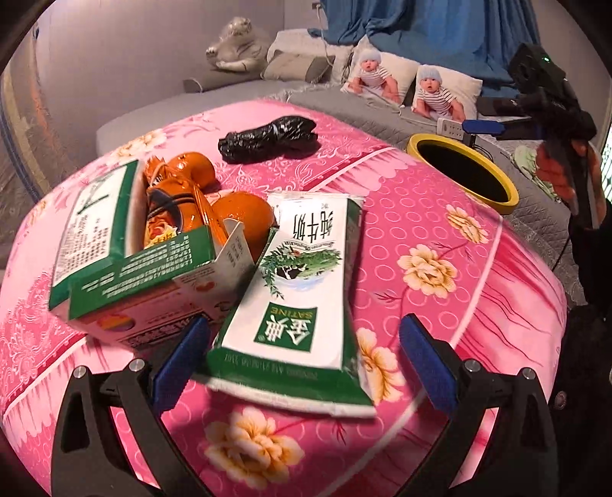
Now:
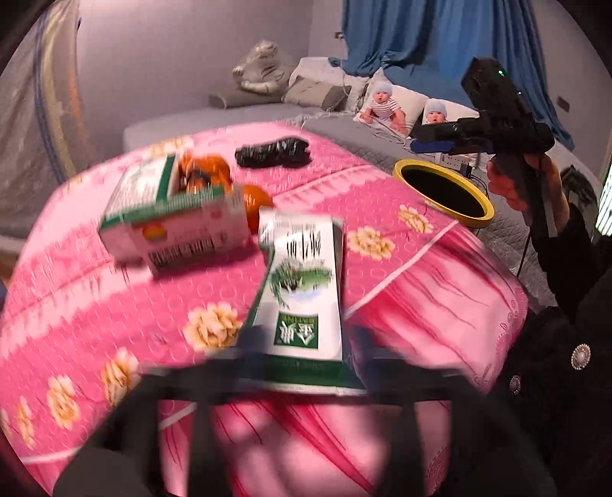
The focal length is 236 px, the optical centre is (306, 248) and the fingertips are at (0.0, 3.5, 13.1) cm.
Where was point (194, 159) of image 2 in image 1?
[162, 165]
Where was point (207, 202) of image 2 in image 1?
[185, 273]
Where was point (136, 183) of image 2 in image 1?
[85, 219]
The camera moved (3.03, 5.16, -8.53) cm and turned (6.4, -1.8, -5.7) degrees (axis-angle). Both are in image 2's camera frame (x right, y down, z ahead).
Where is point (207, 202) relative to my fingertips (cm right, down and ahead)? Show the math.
Same point in image 1: (185, 273)
Lens distortion: large, but it mostly cancels out here
Corrected for the turn = (185, 273) rotated by (-6.4, 1.8, 5.7) degrees = (189, 288)
Parallax in y = 288 - 202 = 86 px
Pixels from centre = 288 - 248 = 40 px
Depth = (focal length * move down - pixels from centre * move ahead) / parallax = (236 * 5.16 - 40 * (-8.53)) / 86 = (1217.76 - (-341.2)) / 86 = 1558.96 / 86 = 18.1 cm
Right of the camera ~ -8.2 cm
Down from the camera ~ -3.8 cm
Offset = (right, down, depth) - fingertips = (-8.2, -3.8, 18.1) - (0.0, 3.5, 13.1) = (-8.2, -7.3, 5.0) cm
Would closing now pinch that exact spot? no
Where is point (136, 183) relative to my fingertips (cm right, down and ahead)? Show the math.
Same point in image 1: (85, 219)
Lens distortion: too large to triangulate
Depth by eye ~ 21.8 cm
Right of the camera ~ -20.2 cm
Down from the camera ~ -7.8 cm
Offset = (right, down, depth) - fingertips = (-20.2, -7.8, 21.8) - (0.0, 3.5, 13.1) = (-20.2, -11.3, 8.7) cm
Would closing now pinch that exact spot? no
